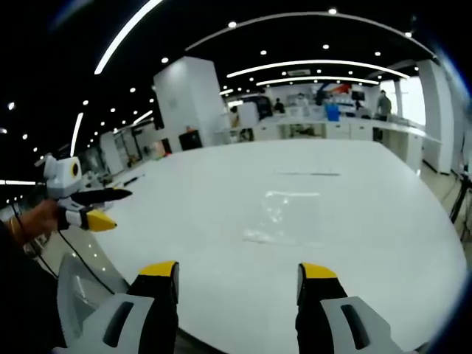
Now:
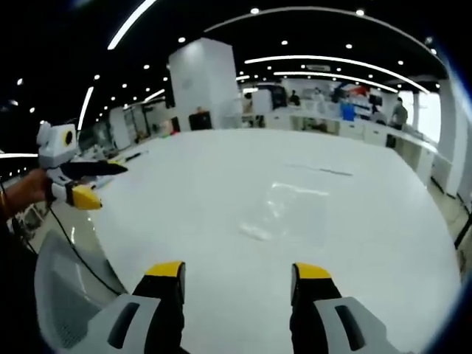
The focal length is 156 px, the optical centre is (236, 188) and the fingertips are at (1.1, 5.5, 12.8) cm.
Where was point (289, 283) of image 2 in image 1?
[295, 282]
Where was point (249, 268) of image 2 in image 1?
[256, 269]
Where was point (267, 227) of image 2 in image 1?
[267, 231]
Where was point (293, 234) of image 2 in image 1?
[292, 236]
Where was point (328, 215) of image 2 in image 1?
[322, 213]
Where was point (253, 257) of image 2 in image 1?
[258, 259]
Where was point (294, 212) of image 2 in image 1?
[290, 214]
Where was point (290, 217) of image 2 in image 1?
[288, 220]
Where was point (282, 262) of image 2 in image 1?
[285, 260]
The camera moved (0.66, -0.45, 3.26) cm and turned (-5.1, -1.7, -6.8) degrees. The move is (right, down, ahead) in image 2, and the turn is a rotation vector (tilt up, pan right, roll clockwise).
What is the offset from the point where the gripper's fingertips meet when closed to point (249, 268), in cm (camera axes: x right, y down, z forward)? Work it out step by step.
Same point in image 1: (256, 269)
Lens distortion: too large to triangulate
Estimated depth ~ 22.7 cm
Right of the camera ~ 2.0 cm
Down from the camera ~ 13.0 cm
From the fingertips = (right, down, depth) - fingertips = (2.0, 13.0, 22.7) - (1.1, 5.5, 12.8) = (0.9, 7.5, 9.9) cm
Between the fingers? no
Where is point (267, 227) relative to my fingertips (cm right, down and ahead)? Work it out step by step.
Same point in image 1: (267, 231)
Lens distortion: small
With the camera's turn undone = (267, 231) rotated by (5.1, 1.7, 6.8) degrees = (267, 220)
Disparity in y = 220 - 227 = -7 px, too small to triangulate
Estimated depth ~ 30.3 cm
Right of the camera ~ 6.0 cm
Down from the camera ~ 7.8 cm
From the fingertips = (right, down, depth) - fingertips = (6.0, 7.8, 30.3) - (1.1, 5.5, 12.8) = (4.9, 2.3, 17.5) cm
Between the fingers? no
